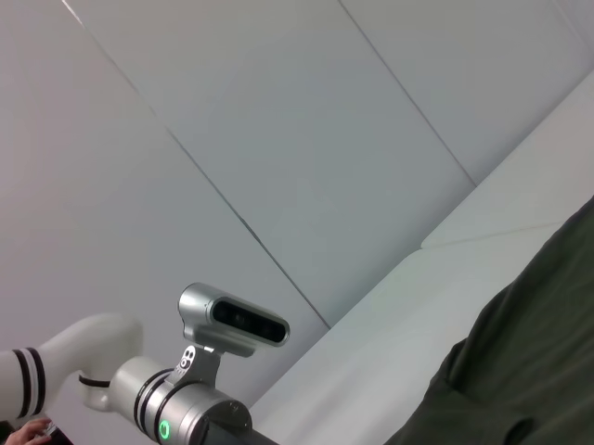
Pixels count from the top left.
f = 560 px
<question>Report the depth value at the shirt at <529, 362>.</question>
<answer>454 mm</answer>
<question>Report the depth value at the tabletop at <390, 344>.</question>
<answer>689 mm</answer>
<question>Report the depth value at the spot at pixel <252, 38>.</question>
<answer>961 mm</answer>
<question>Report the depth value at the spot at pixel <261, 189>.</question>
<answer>952 mm</answer>
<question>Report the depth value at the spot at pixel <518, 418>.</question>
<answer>398 mm</answer>
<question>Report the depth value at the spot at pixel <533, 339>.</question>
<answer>478 mm</answer>
